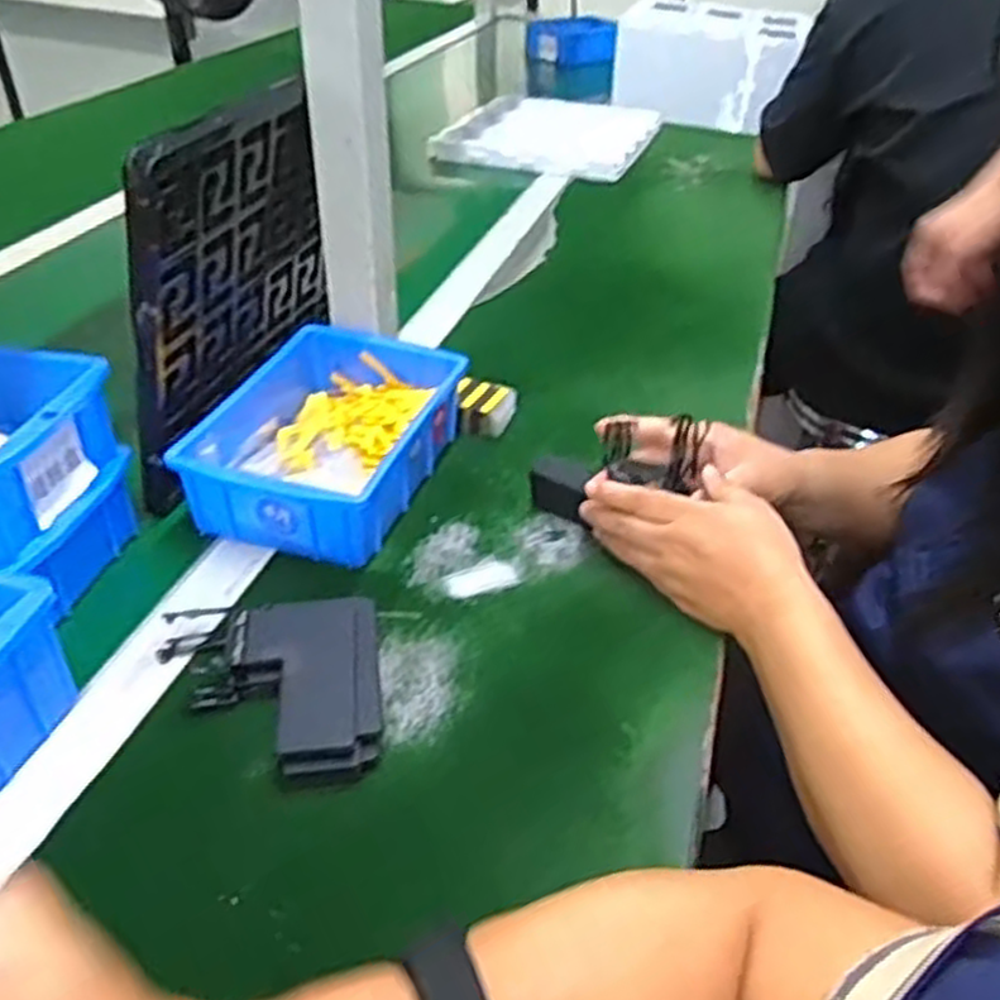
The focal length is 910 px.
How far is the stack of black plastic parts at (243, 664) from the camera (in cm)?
50.2
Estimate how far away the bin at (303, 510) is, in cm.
66.0
